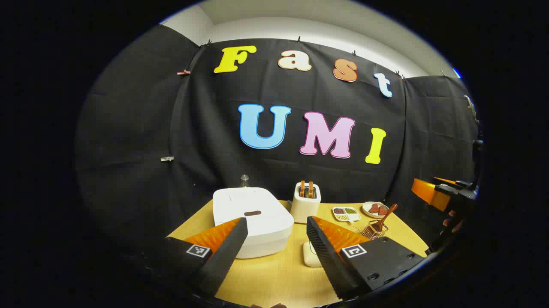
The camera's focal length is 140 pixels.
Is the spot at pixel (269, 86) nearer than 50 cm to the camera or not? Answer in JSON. {"result": false}
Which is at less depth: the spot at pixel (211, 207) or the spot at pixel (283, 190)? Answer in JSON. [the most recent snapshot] {"result": "spot at pixel (211, 207)"}
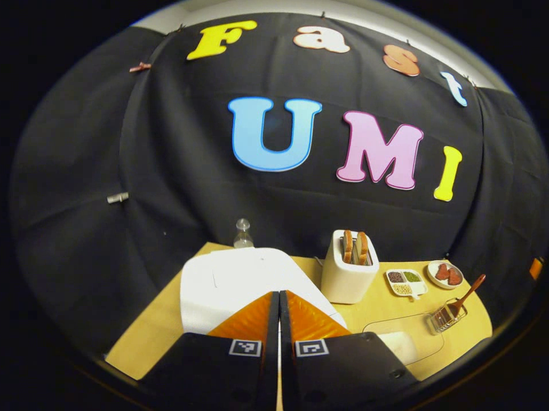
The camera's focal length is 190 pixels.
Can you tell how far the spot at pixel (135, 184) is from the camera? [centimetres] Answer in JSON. {"result_cm": 60.5}
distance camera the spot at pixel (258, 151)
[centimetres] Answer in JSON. {"result_cm": 59.4}
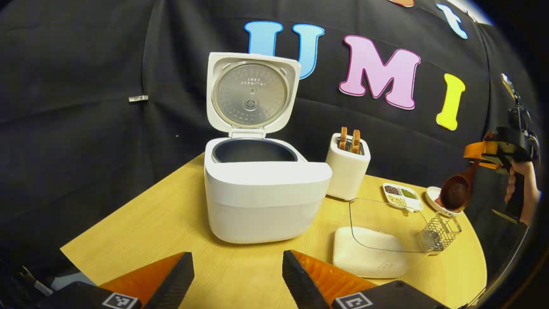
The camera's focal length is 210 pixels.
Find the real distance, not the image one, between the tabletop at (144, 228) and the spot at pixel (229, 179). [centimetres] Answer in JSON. {"result_cm": 26.5}
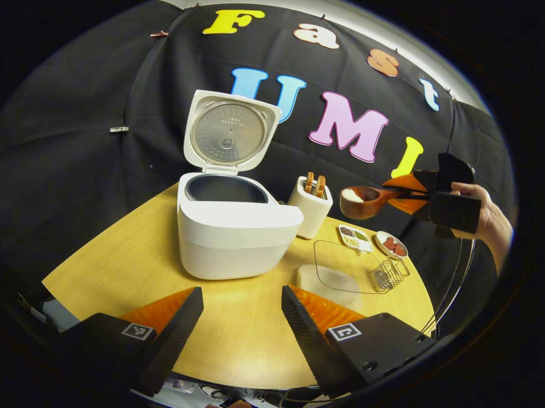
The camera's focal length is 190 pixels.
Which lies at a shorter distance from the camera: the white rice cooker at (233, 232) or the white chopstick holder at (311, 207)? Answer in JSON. {"result": "white rice cooker"}
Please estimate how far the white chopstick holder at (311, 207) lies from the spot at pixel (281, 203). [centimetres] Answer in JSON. {"result_cm": 24.8}
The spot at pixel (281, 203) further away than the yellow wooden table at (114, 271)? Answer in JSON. {"result": true}
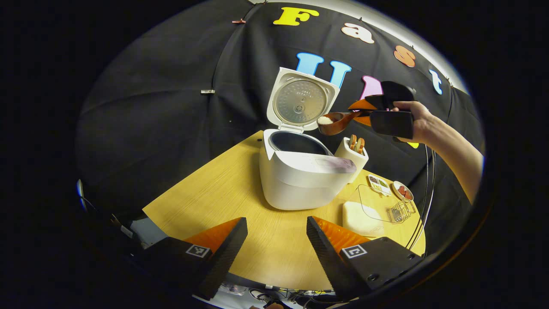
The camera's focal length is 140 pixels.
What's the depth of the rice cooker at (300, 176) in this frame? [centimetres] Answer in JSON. {"result_cm": 26.5}
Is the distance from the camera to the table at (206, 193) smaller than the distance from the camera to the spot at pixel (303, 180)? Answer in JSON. {"result": false}
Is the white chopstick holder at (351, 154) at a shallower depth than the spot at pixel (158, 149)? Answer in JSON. {"result": true}
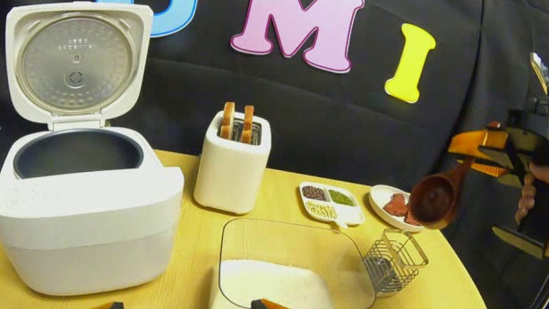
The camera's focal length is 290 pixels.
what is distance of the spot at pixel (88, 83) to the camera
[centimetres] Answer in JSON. {"result_cm": 39.6}
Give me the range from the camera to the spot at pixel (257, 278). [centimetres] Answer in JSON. {"result_cm": 37.7}
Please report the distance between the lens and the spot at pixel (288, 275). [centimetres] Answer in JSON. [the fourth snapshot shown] {"result_cm": 42.5}
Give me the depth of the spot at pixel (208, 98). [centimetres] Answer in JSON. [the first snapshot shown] {"result_cm": 76.0}
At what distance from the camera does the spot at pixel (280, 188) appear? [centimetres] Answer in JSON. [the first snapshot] {"result_cm": 83.4}
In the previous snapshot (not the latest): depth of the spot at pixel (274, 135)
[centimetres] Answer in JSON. {"result_cm": 45.5}
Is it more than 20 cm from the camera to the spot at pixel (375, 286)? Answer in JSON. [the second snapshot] {"result": true}
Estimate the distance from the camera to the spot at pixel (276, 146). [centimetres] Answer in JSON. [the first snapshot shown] {"result_cm": 80.6}
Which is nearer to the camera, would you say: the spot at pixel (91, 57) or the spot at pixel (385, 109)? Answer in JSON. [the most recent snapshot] {"result": "spot at pixel (91, 57)"}
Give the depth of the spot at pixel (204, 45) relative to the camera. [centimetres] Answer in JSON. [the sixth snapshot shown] {"result_cm": 68.2}
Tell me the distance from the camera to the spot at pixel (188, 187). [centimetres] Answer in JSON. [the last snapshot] {"result_cm": 60.7}
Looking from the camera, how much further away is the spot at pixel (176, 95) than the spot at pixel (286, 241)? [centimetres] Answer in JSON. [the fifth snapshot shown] {"result_cm": 25.6}
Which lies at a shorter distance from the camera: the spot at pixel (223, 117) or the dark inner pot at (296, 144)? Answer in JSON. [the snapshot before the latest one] {"result": "dark inner pot at (296, 144)"}
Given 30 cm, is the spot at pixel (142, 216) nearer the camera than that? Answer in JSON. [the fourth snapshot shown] {"result": false}
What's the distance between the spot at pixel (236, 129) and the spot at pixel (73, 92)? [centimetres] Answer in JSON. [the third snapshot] {"result_cm": 67.7}
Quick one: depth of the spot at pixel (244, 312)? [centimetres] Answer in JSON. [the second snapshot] {"result_cm": 10.8}
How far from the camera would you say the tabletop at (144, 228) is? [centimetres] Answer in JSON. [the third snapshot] {"result_cm": 35.1}
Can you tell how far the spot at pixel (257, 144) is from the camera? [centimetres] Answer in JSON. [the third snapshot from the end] {"result_cm": 49.2}
